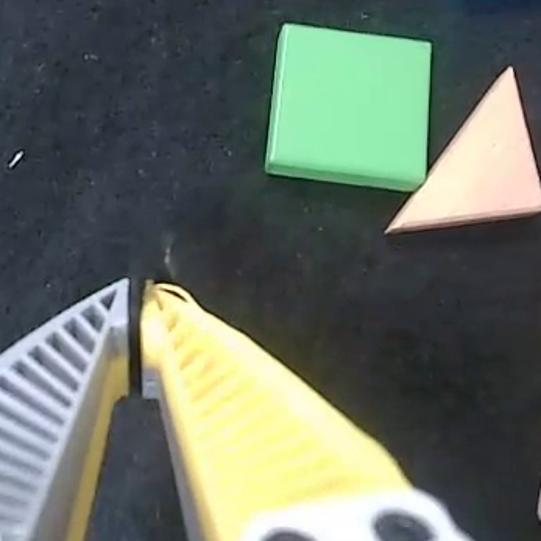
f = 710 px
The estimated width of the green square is 35 millimetres.
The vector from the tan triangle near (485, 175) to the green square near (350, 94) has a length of 34 millimetres.
